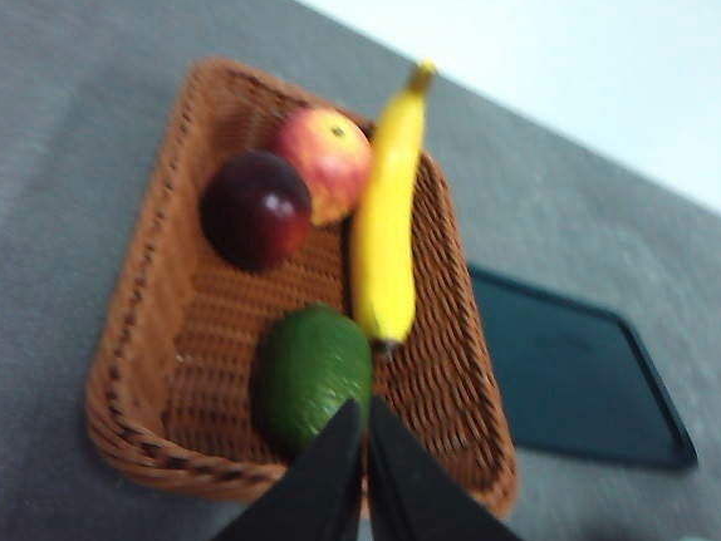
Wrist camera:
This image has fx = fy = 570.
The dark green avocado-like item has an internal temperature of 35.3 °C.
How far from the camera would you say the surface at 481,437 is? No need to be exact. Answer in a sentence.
The camera is separated from the surface at 481,437 by 0.29 m.

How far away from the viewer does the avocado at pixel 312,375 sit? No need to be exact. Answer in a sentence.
The distance from the camera to the avocado at pixel 312,375 is 0.26 m.

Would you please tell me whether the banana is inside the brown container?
Yes, it is.

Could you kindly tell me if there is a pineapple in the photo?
No, there isn't.

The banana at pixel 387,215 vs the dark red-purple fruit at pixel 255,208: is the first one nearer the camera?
No.

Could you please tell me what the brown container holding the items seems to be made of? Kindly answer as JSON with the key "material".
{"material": "wicker"}

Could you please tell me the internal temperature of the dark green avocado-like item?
Its internal temperature is 35.3 °C.

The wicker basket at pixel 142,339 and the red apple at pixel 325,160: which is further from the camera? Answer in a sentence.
Of the wicker basket at pixel 142,339 and the red apple at pixel 325,160, the one sitting further away is the red apple.

